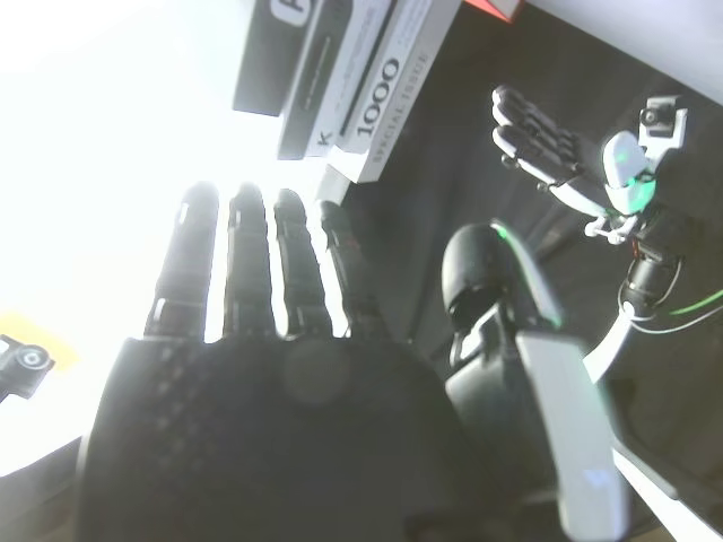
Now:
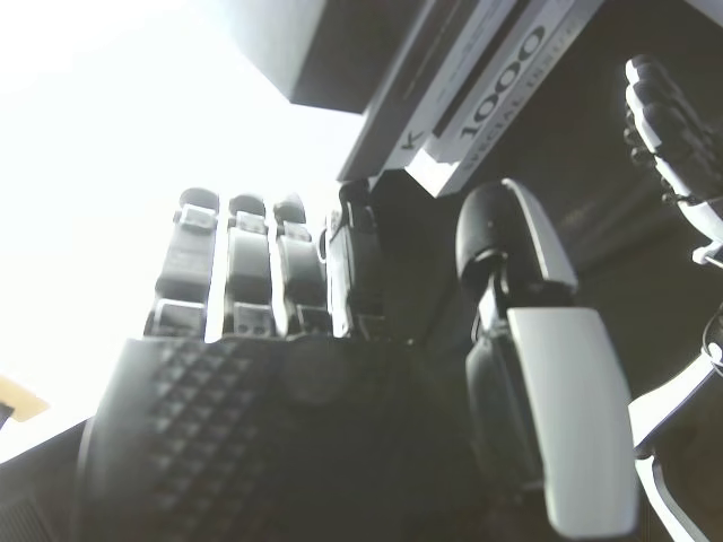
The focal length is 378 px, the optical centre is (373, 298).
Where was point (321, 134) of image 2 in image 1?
[259, 135]
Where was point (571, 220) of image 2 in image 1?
[516, 220]
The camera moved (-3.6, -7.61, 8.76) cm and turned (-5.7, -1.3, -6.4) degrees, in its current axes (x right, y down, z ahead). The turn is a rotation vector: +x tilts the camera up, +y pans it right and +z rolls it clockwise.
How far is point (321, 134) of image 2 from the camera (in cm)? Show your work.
In image 1: (259, 135)
Lens distortion: small
Corrected for the turn = (259, 135) rotated by (5.7, 1.3, 6.4) degrees = (284, 77)
Parallax in y = 77 - 134 = -57 px
Pixels from centre = 77 - 298 = -221 px
Depth = (focal length · move down - pixels from centre · move ahead) / parallax = (378 · (-7.61) - (-221) · 8.76) / (-57) = (-2876.58 - (-1935.96)) / (-57) = -940.62 / (-57) = 16.5 cm
